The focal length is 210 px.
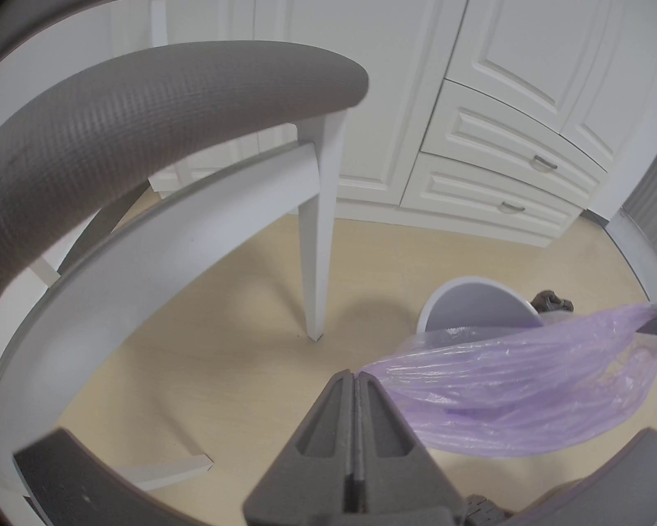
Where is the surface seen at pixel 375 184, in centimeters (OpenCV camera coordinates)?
(12.8, -21.8, 56.0)

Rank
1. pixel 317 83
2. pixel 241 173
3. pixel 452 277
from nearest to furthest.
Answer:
pixel 317 83 → pixel 241 173 → pixel 452 277

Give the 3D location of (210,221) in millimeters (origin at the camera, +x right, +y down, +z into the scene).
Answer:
(-58, -20, 98)

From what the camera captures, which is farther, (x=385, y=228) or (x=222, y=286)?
(x=385, y=228)

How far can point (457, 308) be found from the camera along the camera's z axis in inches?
11.41

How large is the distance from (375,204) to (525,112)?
491 millimetres

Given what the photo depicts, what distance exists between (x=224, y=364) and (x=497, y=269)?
823 millimetres

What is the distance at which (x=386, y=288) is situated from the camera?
1.715ft

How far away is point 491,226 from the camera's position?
0.634 metres

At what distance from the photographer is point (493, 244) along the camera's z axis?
0.666m

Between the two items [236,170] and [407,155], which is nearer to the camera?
[236,170]

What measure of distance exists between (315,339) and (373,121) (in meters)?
0.495

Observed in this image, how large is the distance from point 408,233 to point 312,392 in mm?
537

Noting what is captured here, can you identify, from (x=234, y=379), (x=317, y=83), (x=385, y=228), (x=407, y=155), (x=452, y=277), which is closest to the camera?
(x=317, y=83)

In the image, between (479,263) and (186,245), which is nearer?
(186,245)

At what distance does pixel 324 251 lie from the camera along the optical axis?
0.228m

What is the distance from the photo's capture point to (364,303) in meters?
0.494

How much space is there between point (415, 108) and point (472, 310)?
17.21 inches

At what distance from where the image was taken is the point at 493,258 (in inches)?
24.45

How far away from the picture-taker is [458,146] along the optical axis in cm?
43.8

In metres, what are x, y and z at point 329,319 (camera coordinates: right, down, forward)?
(0.001, 0.124, 0.465)

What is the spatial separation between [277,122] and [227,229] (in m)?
0.060

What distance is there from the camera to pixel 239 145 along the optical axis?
0.489m
